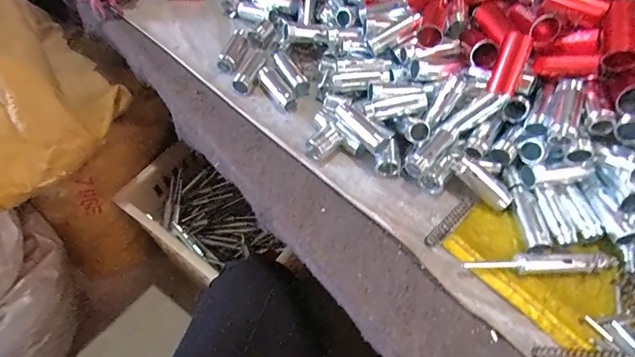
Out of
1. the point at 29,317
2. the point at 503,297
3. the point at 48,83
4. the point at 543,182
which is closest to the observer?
the point at 503,297

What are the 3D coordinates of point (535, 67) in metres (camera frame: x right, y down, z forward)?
(0.245, -0.125, 0.425)

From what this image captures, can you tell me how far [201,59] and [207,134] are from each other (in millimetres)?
141

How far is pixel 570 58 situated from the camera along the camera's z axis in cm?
40.5

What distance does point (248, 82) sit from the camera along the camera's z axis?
0.497 metres

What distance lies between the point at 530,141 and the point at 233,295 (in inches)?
16.20

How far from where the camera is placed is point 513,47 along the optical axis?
396mm

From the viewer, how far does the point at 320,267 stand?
1.232 ft

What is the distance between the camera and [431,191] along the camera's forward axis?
0.416 meters

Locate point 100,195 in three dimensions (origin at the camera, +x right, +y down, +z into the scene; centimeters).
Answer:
(-43.6, 3.3, 75.7)

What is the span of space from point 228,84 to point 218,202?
1.359 ft

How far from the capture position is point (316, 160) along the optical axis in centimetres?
44.2

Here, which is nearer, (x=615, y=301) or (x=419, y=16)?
(x=615, y=301)

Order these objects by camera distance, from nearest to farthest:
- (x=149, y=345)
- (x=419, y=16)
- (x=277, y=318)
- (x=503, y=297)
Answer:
(x=503, y=297) < (x=419, y=16) < (x=277, y=318) < (x=149, y=345)

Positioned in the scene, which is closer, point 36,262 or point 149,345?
point 36,262

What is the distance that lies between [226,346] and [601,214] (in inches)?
18.89

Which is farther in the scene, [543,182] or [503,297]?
[543,182]

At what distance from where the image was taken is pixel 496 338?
33.7 centimetres

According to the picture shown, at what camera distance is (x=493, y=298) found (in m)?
0.355

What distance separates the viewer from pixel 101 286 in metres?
0.868

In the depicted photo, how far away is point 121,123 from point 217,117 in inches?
11.89

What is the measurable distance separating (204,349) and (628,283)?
489 mm

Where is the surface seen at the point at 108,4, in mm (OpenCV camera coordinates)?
(-325, -271, 589)
